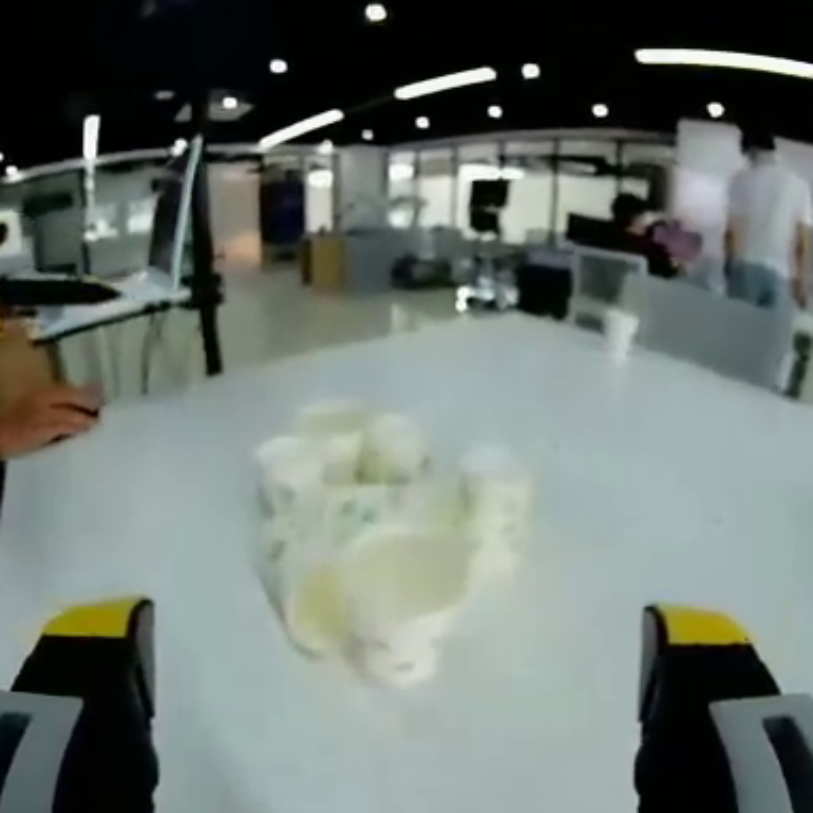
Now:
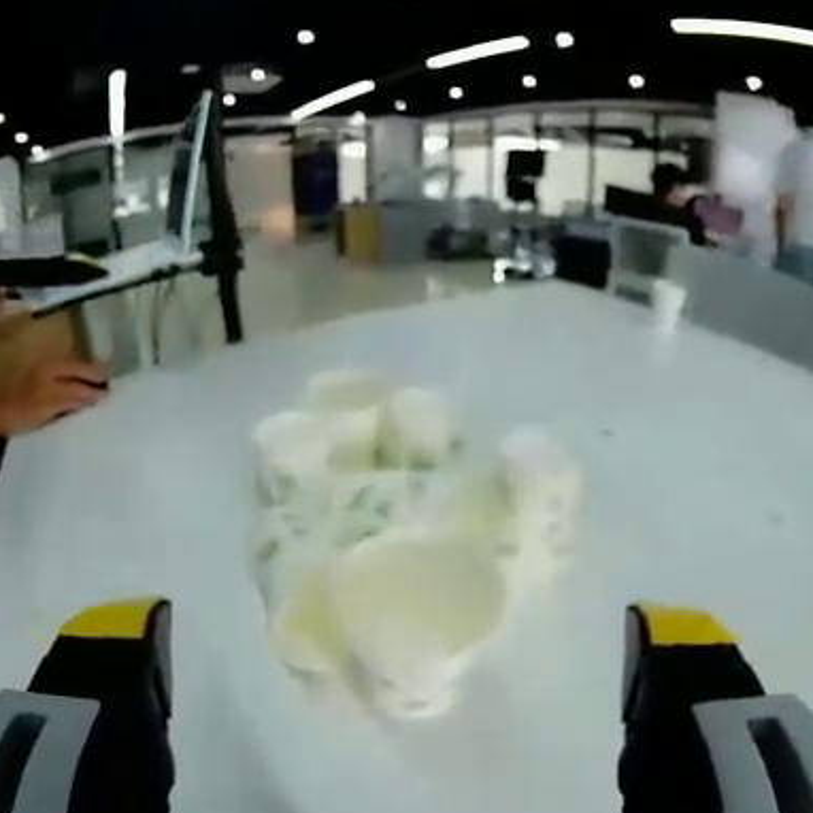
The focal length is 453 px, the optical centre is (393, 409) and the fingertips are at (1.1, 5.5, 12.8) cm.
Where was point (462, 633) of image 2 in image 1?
[438, 602]
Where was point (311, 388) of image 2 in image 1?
[303, 415]
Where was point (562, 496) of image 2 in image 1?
[517, 501]
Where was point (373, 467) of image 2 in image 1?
[356, 482]
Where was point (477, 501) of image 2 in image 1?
[446, 508]
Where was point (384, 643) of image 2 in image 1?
[376, 617]
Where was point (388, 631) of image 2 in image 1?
[380, 606]
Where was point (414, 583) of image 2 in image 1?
[401, 566]
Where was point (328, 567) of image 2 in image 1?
[328, 562]
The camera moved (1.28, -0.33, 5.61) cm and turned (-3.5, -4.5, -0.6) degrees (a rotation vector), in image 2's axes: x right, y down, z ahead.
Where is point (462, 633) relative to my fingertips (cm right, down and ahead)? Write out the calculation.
Match in image 1: (438, 602)
Lens distortion: too large to triangulate
Depth ~ 15.9 cm
Right of the camera ~ 2.7 cm
Down from the camera ~ 8.7 cm
From the fingertips = (right, down, depth) - fingertips = (2.7, 8.7, 15.9) - (1.1, 5.5, 12.8) = (1.6, 3.2, 3.1) cm
Between the fingers? no
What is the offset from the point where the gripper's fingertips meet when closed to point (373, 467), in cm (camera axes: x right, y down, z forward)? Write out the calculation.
Match in image 1: (356, 482)
Lens distortion: small
Corrected for the turn = (356, 482) rotated by (3.5, 4.5, 0.6) degrees = (391, 453)
Parallax in x = 391 - 373 = 18 px
Pixels from centre = 391 - 393 = -2 px
Depth = (focal length * move right - pixels from centre * move ahead) / parallax = (453 * 1.28 - (-2) * 5.61) / 18 = (579.84 - (-11.22)) / 18 = 591.06 / 18 = 32.8 cm
Right of the camera = (x - centre x) * depth / focal length = (373 - 393) * 32.8 / 453 = -1.4 cm
Down from the camera = (y - centre y) * depth / focal length = (467 - 409) * 32.8 / 453 = 4.2 cm
From the fingertips = (right, down, depth) - fingertips = (-1.4, 4.2, 32.8) - (1.1, 5.5, 12.8) = (-2.5, -1.3, 20.0) cm
Between the fingers? no
